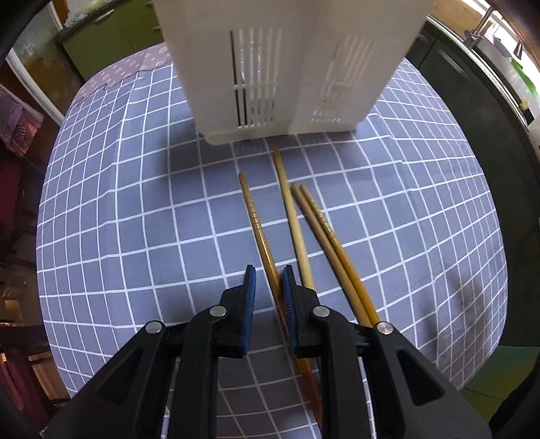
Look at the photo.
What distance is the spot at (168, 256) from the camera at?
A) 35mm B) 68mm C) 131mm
C) 131mm
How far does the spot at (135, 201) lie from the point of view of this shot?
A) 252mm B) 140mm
B) 140mm
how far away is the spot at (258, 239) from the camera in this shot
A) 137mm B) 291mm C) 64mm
A) 137mm
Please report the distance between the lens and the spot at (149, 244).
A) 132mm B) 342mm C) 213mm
A) 132mm
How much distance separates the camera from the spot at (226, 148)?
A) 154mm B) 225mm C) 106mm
A) 154mm
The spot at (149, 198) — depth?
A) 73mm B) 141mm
B) 141mm
